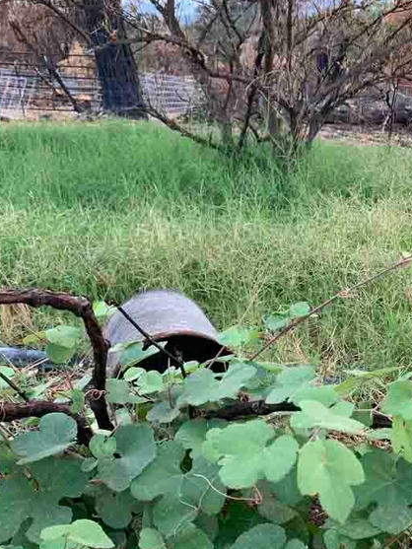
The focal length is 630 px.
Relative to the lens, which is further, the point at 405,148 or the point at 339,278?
the point at 405,148

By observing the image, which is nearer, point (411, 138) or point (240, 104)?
point (240, 104)

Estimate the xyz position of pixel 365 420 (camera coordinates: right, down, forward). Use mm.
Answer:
(217, 198, 858)

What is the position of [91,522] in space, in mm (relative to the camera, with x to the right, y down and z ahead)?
(-112, 244, 635)

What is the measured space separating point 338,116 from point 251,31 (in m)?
4.31

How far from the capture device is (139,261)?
2705 mm

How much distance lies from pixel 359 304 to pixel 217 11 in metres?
3.37

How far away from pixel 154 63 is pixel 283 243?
5446 mm

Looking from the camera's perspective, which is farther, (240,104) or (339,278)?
(240,104)

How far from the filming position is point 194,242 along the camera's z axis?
2.84 m

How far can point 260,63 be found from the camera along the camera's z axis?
472 centimetres

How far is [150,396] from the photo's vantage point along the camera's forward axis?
1.00 m

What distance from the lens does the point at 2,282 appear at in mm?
2740

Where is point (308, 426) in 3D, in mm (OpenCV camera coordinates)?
(97, 143, 600)

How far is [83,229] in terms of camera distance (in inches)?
123

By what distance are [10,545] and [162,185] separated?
3.39 metres

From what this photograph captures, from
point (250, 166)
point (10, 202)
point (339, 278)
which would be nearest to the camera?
point (339, 278)

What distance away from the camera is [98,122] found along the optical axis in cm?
748

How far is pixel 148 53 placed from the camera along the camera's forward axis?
7514 mm

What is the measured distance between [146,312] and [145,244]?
1.20 meters

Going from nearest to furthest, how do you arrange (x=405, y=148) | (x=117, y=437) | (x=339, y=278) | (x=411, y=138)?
1. (x=117, y=437)
2. (x=339, y=278)
3. (x=405, y=148)
4. (x=411, y=138)

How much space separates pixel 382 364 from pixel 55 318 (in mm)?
1235

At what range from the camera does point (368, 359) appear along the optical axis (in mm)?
2188
